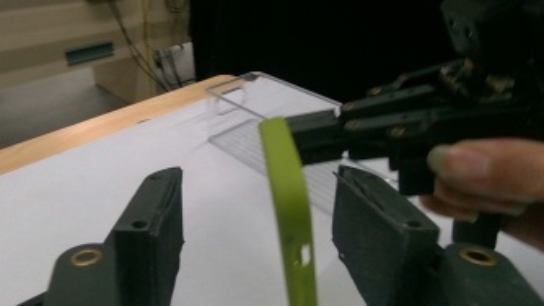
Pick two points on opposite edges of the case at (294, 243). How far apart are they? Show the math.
Actual size ≈ 1.3 cm
Opposite edges: (280, 246), (312, 241)
Apparent size = sqrt((312 - 280)^2 + (246 - 241)^2) = 32 px
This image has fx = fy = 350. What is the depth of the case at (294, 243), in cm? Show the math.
Depth = focal length * actual size / apparent size = 350 * 1.3 / 32 = 14.2 cm
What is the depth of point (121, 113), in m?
0.58
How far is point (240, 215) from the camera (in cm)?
36.5
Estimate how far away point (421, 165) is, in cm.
17.2
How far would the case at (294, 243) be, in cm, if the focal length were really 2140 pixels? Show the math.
Depth = focal length * actual size / apparent size = 2140 * 1.3 / 32 = 86.9 cm
